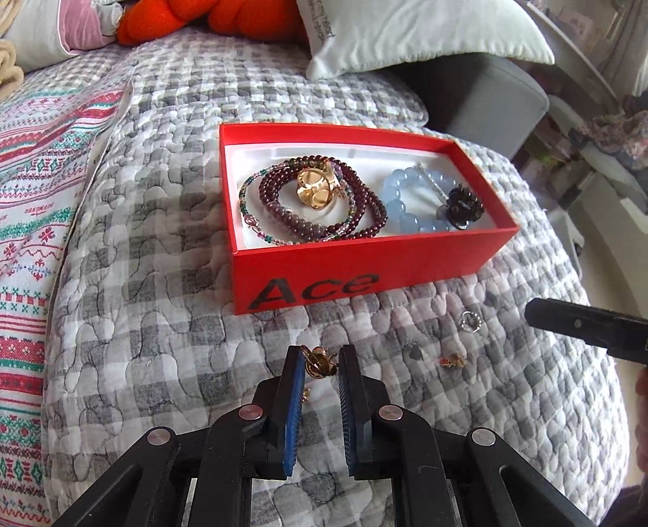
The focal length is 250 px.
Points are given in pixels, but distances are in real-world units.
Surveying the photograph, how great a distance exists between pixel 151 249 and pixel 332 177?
11.8 cm

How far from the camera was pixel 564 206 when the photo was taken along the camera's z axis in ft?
2.838

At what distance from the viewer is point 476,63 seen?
310 millimetres

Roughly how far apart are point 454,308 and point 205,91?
1.184 feet

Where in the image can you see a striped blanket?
[36, 182]

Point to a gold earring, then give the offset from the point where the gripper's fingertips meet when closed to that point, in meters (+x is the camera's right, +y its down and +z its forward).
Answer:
(318, 363), offset (-0.003, 0.003, -0.008)

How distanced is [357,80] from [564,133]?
721 millimetres

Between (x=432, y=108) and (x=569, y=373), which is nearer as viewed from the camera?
(x=569, y=373)

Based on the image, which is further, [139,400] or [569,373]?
[569,373]

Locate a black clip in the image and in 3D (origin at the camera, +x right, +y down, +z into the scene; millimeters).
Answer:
(464, 204), at (85, -41, 165)

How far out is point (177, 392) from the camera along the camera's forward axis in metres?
0.126

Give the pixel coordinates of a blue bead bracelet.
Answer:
(405, 206)

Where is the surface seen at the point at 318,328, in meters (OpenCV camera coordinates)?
(-0.004, 0.031, 0.166)

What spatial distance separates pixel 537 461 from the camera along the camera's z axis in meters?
0.141

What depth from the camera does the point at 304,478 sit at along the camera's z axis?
11.8cm

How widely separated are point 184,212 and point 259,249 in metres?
0.101

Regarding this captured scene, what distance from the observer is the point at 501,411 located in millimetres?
160

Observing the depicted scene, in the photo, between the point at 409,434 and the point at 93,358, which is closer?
the point at 409,434

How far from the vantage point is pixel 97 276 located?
0.478ft

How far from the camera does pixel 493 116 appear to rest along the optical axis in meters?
0.371

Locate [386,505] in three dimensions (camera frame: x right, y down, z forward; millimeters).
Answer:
(31, 119, 116)

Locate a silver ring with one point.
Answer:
(470,321)
